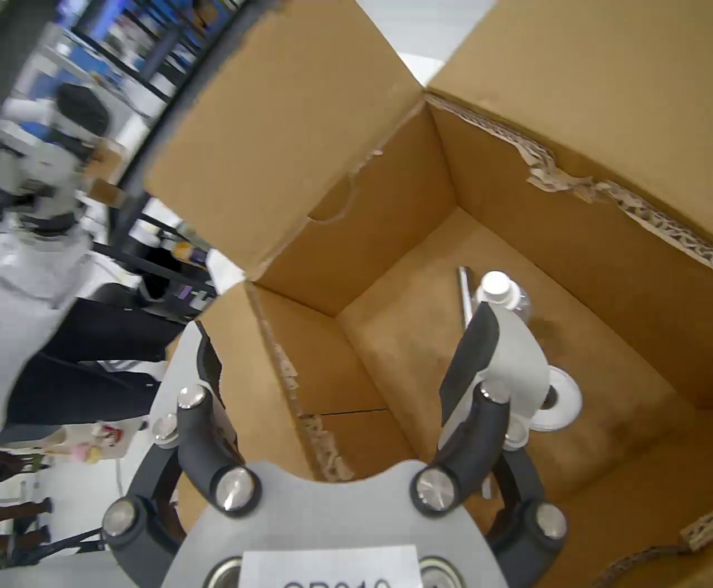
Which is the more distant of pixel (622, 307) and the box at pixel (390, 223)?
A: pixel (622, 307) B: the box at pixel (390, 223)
B
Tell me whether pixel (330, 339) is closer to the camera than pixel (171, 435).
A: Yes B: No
B
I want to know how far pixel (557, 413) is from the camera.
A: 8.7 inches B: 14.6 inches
A
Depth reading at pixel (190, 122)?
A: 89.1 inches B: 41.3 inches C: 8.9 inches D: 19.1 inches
C
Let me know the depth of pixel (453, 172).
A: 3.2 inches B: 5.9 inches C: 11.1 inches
C
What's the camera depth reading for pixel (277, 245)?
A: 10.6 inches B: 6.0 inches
A
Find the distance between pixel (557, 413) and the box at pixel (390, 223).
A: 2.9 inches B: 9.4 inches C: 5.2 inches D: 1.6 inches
B
